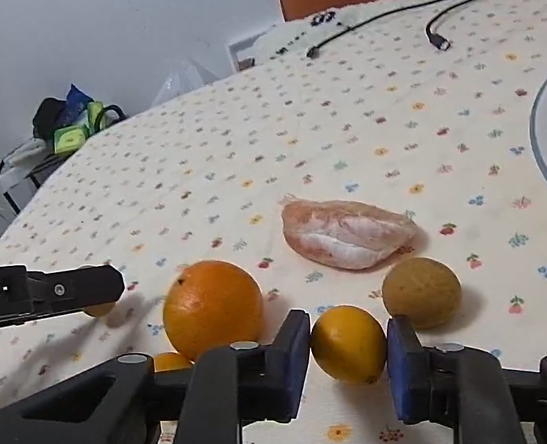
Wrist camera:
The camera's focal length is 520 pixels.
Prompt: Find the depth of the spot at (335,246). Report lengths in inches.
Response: 8.6 inches

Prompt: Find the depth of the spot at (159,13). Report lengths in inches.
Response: 67.8 inches

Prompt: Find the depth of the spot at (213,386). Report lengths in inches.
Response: 3.3 inches

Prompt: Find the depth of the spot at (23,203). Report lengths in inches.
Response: 85.3 inches

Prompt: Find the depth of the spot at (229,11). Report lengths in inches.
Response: 66.6 inches

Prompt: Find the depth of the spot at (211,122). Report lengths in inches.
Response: 18.0 inches

